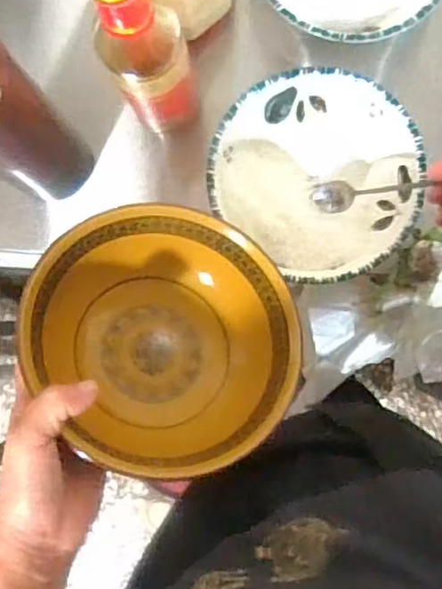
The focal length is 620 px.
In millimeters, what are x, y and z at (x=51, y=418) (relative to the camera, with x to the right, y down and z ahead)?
(-99, 73, 372)

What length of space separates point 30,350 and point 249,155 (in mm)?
259

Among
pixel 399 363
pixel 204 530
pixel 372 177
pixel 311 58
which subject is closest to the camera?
pixel 204 530

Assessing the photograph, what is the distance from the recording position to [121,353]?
470 mm

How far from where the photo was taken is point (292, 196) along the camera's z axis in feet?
1.744

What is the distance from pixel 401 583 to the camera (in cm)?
24.7

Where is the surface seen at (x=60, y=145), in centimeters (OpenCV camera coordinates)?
(-13.0, -12.2, 51.2)

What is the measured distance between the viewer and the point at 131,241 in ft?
1.551

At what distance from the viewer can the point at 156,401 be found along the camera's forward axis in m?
0.465

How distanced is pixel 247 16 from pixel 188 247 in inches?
11.23

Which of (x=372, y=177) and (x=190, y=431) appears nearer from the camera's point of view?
(x=190, y=431)

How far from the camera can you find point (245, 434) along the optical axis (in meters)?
0.431

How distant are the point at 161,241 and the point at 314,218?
0.134 metres

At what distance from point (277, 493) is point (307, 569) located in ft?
0.518

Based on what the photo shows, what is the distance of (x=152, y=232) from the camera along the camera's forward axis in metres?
0.465

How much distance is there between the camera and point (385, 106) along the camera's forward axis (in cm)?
50.7

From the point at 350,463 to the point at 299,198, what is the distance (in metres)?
0.222

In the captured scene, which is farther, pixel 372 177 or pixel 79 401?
pixel 372 177

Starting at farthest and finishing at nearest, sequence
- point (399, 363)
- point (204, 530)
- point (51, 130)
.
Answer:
point (399, 363), point (51, 130), point (204, 530)

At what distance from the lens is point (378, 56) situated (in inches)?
25.05

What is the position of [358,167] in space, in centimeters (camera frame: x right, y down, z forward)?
(12.2, -11.3, 54.5)

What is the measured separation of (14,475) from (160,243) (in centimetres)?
19.6

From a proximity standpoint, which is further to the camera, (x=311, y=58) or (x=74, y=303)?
(x=311, y=58)
